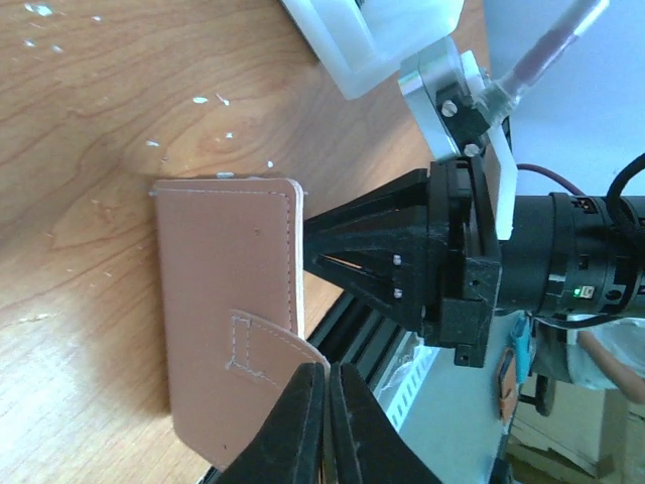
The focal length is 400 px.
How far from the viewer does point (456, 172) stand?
0.20 m

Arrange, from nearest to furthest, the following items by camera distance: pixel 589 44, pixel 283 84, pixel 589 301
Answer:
pixel 589 301 → pixel 283 84 → pixel 589 44

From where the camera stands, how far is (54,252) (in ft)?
0.45

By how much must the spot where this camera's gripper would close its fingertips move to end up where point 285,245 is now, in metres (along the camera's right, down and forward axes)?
(-0.012, -0.034, 0.034)

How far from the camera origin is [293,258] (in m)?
0.13

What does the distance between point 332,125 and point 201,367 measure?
171mm

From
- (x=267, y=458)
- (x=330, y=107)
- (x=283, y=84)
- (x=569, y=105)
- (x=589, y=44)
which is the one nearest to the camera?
(x=267, y=458)

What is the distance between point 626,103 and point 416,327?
20.21 inches

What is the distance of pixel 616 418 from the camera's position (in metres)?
2.77

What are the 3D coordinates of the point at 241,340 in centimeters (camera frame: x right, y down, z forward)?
(-2.8, 3.5, 14.3)

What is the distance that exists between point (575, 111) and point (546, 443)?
9.984 feet

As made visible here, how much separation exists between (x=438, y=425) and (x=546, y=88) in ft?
1.54

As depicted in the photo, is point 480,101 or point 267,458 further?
point 480,101

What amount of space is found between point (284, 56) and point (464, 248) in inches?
5.68

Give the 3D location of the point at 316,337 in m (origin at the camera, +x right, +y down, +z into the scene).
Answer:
(-0.002, 0.062, 0.261)

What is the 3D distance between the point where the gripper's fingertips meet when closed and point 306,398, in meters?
0.02

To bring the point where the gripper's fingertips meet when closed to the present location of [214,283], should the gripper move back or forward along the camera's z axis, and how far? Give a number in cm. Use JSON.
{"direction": "forward", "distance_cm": 5.1}

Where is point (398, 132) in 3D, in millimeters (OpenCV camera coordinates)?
(66, -93, 330)

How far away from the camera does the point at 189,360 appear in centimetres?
15.9

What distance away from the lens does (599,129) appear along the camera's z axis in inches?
21.27

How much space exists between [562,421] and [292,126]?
3.46 m

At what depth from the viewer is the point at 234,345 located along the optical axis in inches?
5.73

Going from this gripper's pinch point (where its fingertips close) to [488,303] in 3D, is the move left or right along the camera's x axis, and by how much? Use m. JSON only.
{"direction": "right", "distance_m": 0.066}

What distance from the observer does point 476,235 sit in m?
0.16

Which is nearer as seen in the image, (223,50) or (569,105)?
(223,50)

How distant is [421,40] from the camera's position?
0.683 ft
